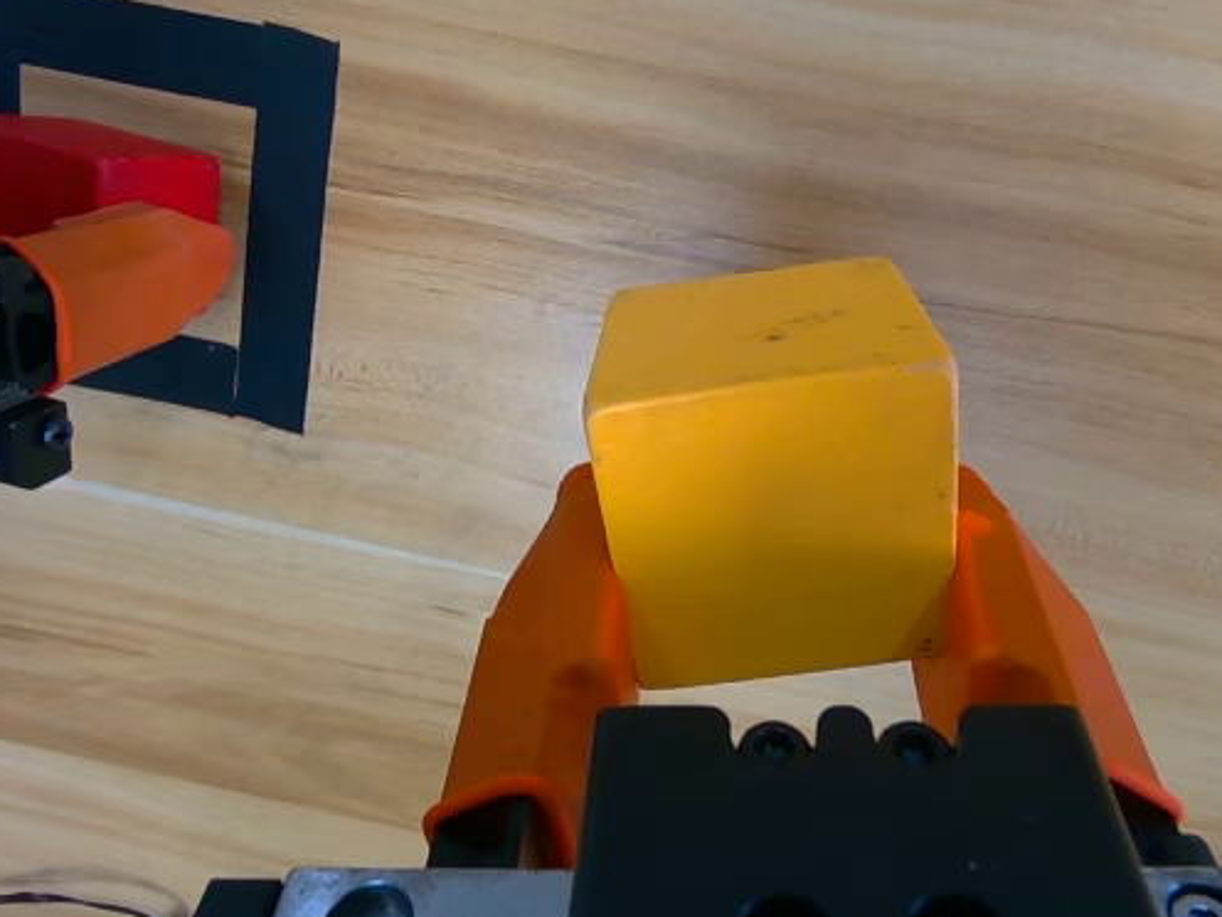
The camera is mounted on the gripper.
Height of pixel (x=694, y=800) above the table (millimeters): 182
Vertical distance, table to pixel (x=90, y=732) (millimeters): 0
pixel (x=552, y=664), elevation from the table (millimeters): 154
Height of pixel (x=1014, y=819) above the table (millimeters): 183
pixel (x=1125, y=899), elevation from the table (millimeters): 189
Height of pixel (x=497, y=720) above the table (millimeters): 161
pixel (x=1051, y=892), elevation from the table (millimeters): 189
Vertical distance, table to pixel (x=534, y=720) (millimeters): 161
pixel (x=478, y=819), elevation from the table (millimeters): 171
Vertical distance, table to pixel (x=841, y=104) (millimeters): 0
